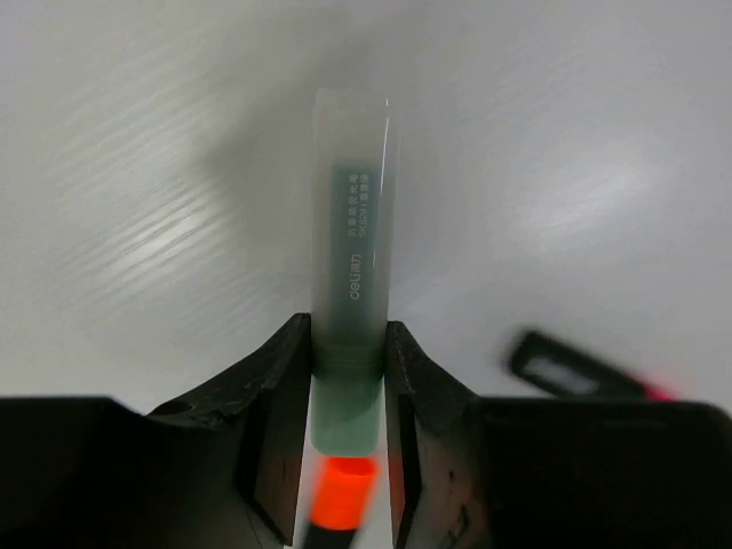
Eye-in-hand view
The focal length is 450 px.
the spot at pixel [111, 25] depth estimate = 146 millimeters
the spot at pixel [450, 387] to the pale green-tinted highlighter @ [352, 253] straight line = 50 millimeters
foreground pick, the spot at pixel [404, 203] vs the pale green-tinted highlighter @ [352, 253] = The pale green-tinted highlighter @ [352, 253]
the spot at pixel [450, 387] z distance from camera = 88 millimeters
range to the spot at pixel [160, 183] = 164 millimeters
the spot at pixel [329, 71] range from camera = 160 millimeters
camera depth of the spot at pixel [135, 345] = 182 millimeters
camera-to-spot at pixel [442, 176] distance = 179 millimeters
